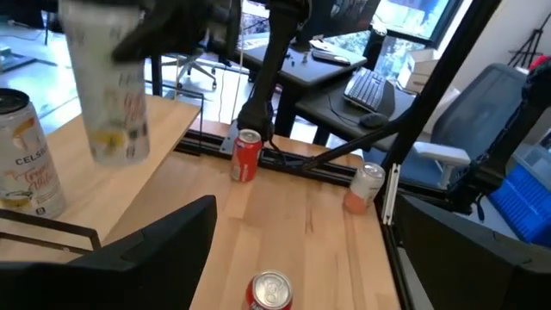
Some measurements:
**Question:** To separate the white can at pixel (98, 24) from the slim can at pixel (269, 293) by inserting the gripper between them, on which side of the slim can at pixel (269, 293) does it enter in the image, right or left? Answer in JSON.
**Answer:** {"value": "left"}

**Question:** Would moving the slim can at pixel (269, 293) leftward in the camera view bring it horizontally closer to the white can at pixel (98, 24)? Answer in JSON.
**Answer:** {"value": "yes"}

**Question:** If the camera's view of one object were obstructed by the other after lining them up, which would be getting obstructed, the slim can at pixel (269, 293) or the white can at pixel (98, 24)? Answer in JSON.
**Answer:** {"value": "the slim can"}

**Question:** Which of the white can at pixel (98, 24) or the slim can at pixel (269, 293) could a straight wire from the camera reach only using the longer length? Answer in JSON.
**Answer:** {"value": "the slim can"}

